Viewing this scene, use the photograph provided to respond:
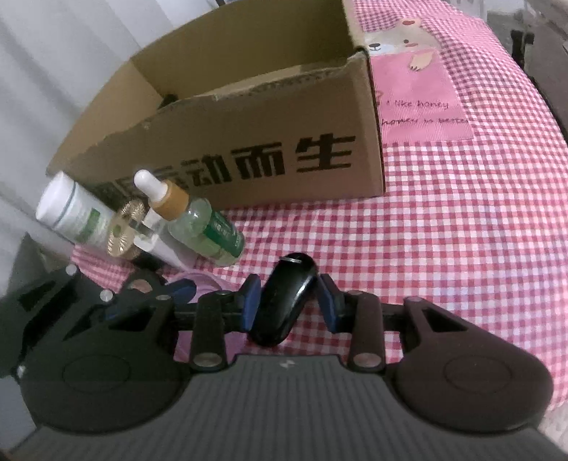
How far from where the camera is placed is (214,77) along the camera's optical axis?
1.228ft

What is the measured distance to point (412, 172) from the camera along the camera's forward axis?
22.4cm

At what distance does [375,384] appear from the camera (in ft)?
0.16

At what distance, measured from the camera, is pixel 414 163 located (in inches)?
8.93

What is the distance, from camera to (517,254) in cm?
15.9

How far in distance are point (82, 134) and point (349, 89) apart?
34.3cm

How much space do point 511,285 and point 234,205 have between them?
0.834 ft

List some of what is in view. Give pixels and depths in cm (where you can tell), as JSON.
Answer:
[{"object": "small white carton", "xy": [164, 245], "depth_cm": 20.0}, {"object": "open cardboard box", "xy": [247, 115]}, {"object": "pink checked cloth", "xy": [447, 231], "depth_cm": 19.1}, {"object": "gold ribbed cap", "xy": [124, 227]}, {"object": "glossy black oval key fob", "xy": [284, 304], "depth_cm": 14.3}, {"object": "green dropper bottle", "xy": [200, 223], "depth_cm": 17.6}]

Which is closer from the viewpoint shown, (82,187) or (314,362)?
(314,362)

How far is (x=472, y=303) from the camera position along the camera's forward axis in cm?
16.1

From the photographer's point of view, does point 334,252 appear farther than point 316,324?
Yes

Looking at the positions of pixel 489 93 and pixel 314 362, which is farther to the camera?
pixel 489 93

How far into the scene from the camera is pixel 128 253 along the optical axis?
8.23 inches

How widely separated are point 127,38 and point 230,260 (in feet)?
5.29

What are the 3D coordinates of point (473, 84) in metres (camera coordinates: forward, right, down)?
(0.236, 0.231, -0.175)

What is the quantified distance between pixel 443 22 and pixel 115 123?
0.57 m

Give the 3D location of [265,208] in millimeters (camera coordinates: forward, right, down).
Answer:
(256, -17, -21)

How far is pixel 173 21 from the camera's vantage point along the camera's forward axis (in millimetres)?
1093
